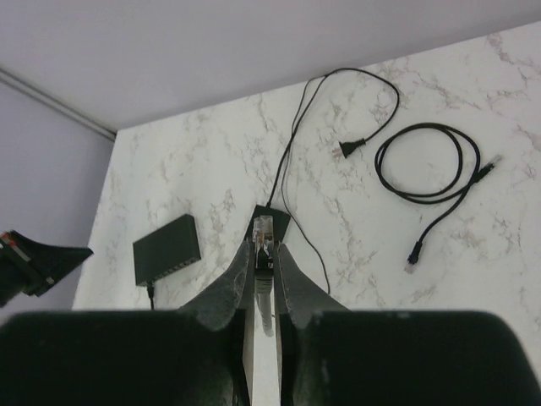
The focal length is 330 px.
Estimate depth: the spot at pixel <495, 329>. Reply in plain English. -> Estimated at 3.3 cm.
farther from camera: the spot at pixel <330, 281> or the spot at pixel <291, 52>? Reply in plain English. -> The spot at pixel <291, 52> is farther.
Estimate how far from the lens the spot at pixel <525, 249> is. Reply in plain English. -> Close to 41.1 cm.
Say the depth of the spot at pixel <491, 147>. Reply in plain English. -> It's about 46.5 cm away.
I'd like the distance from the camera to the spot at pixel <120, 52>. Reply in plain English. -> 64.9 cm from the camera.
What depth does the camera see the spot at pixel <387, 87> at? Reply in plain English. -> 57.6 cm or so.
